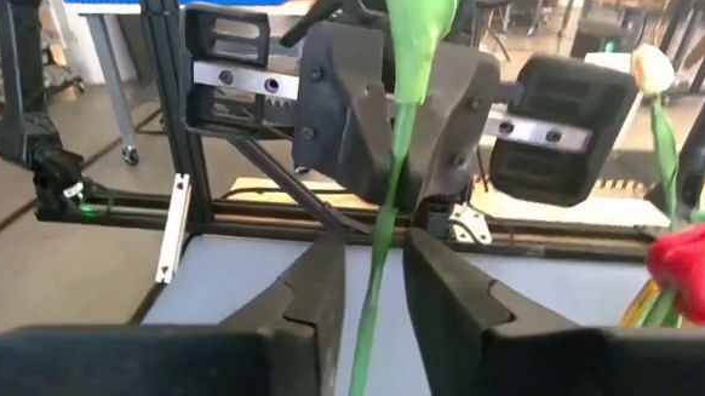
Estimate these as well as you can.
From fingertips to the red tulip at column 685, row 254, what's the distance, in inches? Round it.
4
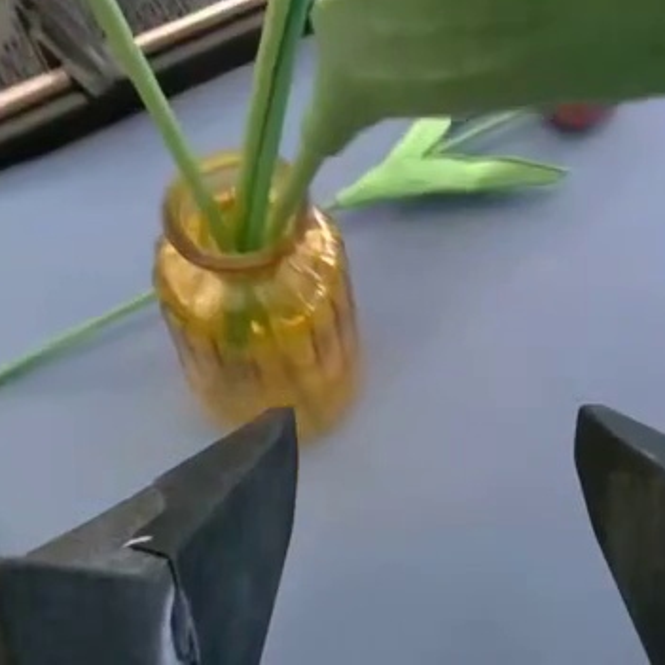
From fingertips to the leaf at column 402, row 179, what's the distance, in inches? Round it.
7
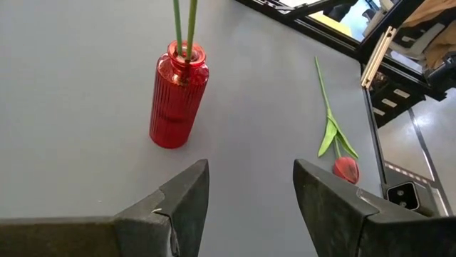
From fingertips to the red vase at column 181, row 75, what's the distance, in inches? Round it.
5
